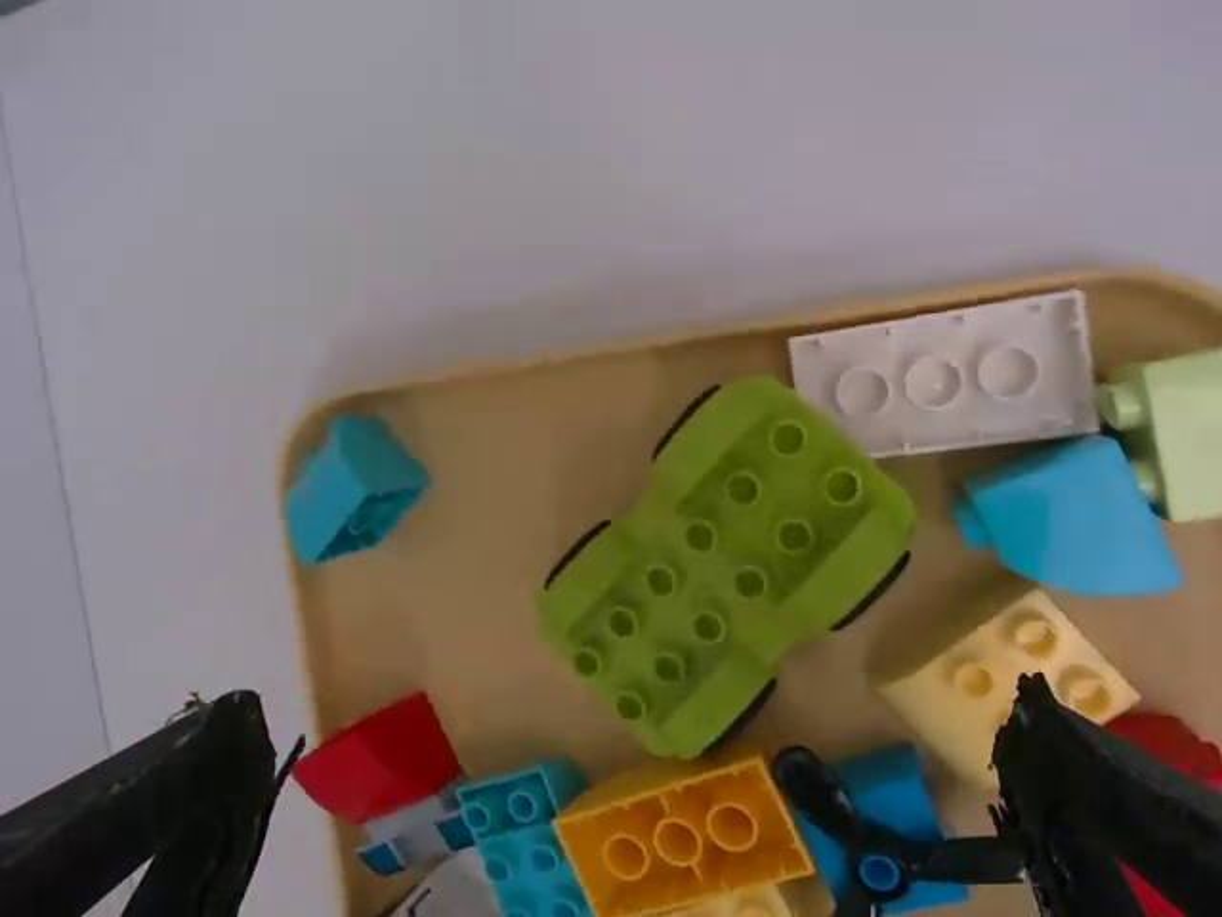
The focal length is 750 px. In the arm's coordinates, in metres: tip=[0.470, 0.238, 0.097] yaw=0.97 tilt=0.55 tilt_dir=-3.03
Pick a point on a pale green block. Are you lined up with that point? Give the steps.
Pale green block: at (1165, 405)
Where the gripper would land: (771, 592)
Offset right in the picture ~ 0.078 m
Offset up in the picture ~ 0.044 m
Picture right, in the arm's axes = (cos(yaw), sin(yaw)) = (cos(0.97), sin(0.97)) = (0.565, 0.825)
Picture up, in the arm's axes = (-sin(yaw), cos(yaw)) = (-0.825, 0.565)
Move = offset right * picture right + offset up * picture up = 0.078 * (0.565, 0.825) + 0.044 * (-0.825, 0.565) = (0.008, 0.089) m
Goal = tip + move = (0.470, 0.238) + (0.008, 0.089) = (0.478, 0.327) m
Distance to move = sqrt(0.008**2 + 0.089**2) = 0.089 m
Lined up (within 0.02 m)? 0.089 >= 0.02, so no
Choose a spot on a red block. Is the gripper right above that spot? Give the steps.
Red block: at (392, 759)
Where the gripper would land: (771, 592)
Offset right in the picture ~ -0.115 m
Offset up in the picture ~ -0.059 m
Picture right, in the arm's axes = (cos(yaw), sin(yaw)) = (cos(0.97), sin(0.97)) = (0.565, 0.825)
Picture up, in the arm's axes = (-sin(yaw), cos(yaw)) = (-0.825, 0.565)
Move = offset right * picture right + offset up * picture up = -0.115 * (0.565, 0.825) + (-0.059) * (-0.825, 0.565) = (-0.016, -0.128) m
Goal = tip + move = (0.470, 0.238) + (-0.016, -0.128) = (0.454, 0.110) m
Distance to move = sqrt((-0.016)**2 + (-0.128)**2) = 0.129 m
Lined up (within 0.02 m)? 0.129 >= 0.02, so no
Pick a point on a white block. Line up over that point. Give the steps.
White block: at (990, 373)
Where the gripper would land: (771, 592)
Offset right in the picture ~ 0.048 m
Offset up in the picture ~ 0.052 m
Picture right, in the arm's axes = (cos(yaw), sin(yaw)) = (cos(0.97), sin(0.97)) = (0.565, 0.825)
Picture up, in the arm's axes = (-sin(yaw), cos(yaw)) = (-0.825, 0.565)
Move = offset right * picture right + offset up * picture up = 0.048 * (0.565, 0.825) + 0.052 * (-0.825, 0.565) = (-0.016, 0.069) m
Goal = tip + move = (0.470, 0.238) + (-0.016, 0.069) = (0.454, 0.307) m
Distance to move = sqrt((-0.016)**2 + 0.069**2) = 0.071 m
Lined up before the move (within 0.02 m)? 0.071 >= 0.02, so no
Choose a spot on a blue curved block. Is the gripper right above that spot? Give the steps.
Blue curved block: at (1066, 516)
Where the gripper would land: (771, 592)
Offset right in the picture ~ 0.061 m
Offset up in the picture ~ 0.021 m
Picture right, in the arm's axes = (cos(yaw), sin(yaw)) = (cos(0.97), sin(0.97)) = (0.565, 0.825)
Picture up, in the arm's axes = (-sin(yaw), cos(yaw)) = (-0.825, 0.565)
Move = offset right * picture right + offset up * picture up = 0.061 * (0.565, 0.825) + 0.021 * (-0.825, 0.565) = (0.017, 0.062) m
Goal = tip + move = (0.470, 0.238) + (0.017, 0.062) = (0.487, 0.300) m
Distance to move = sqrt(0.017**2 + 0.062**2) = 0.064 m
Lined up (within 0.02 m)? 0.064 >= 0.02, so no
